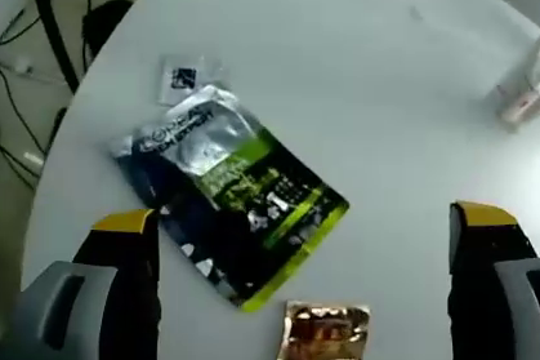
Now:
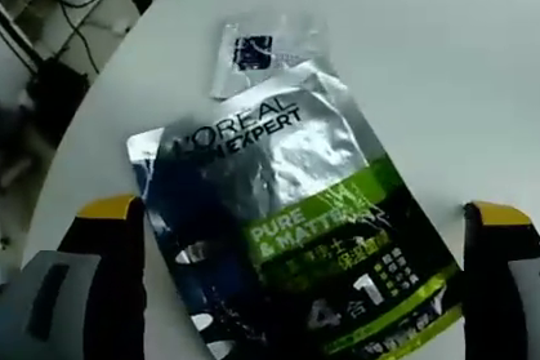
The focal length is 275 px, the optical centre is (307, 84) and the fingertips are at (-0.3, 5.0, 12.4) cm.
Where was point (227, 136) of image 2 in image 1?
[173, 132]
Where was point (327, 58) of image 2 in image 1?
[223, 82]
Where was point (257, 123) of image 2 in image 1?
[189, 122]
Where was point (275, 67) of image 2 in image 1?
[196, 89]
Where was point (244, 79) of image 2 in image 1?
[178, 96]
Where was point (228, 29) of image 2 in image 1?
[167, 61]
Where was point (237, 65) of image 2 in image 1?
[174, 86]
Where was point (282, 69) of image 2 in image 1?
[199, 89]
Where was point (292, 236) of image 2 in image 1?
[225, 178]
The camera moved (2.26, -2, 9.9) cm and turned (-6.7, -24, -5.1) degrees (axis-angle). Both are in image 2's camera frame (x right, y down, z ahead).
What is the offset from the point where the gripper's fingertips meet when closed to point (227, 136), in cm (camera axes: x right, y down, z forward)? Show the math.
Match in image 1: (173, 132)
Lens distortion: too large to triangulate
Depth by eye ≈ 13.0 cm
Right of the camera = (x - centre x) * depth / focal length = (227 - 307) * 13.0 / 275 = -3.8 cm
Down from the camera = (y - centre y) * depth / focal length = (136 - 84) * 13.0 / 275 = 2.5 cm
From the fingertips = (right, down, depth) - fingertips = (-3.8, 2.5, 13.0) - (-0.3, 5.0, 12.4) = (-3.5, -2.5, 0.6) cm
Between the fingers? no
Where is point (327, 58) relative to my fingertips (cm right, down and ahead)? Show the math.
Match in image 1: (223, 82)
Lens distortion: too large to triangulate
Depth by eye ≈ 16.0 cm
Right of the camera = (x - centre x) * depth / focal length = (327 - 307) * 16.0 / 275 = 1.2 cm
Down from the camera = (y - centre y) * depth / focal length = (58 - 84) * 16.0 / 275 = -1.5 cm
From the fingertips = (right, down, depth) - fingertips = (1.2, -1.5, 16.0) - (-0.3, 5.0, 12.4) = (1.5, -6.5, 3.6) cm
Between the fingers? no
